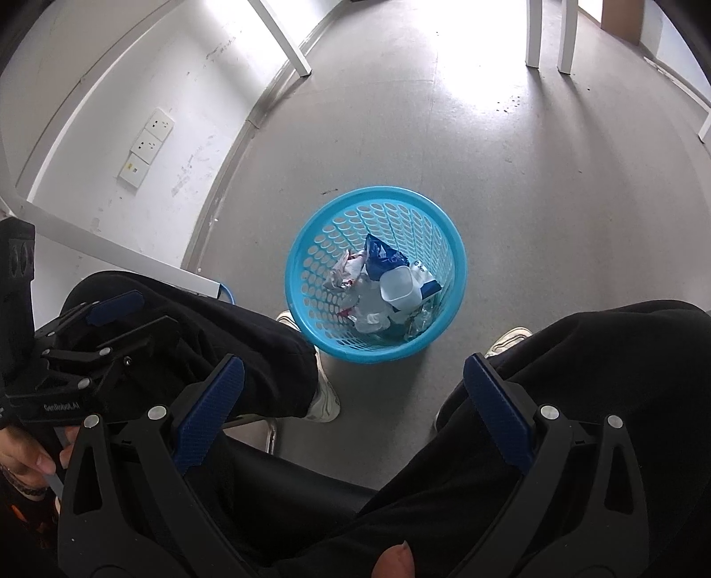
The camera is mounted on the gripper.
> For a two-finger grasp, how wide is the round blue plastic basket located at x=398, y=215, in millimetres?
About 269 millimetres across.
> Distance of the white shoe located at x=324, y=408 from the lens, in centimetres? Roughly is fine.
I'd say 54 centimetres.
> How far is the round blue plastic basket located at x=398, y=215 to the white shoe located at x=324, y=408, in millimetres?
Best guess: 415 millimetres.
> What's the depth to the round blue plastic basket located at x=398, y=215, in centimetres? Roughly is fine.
I'd say 45 centimetres.
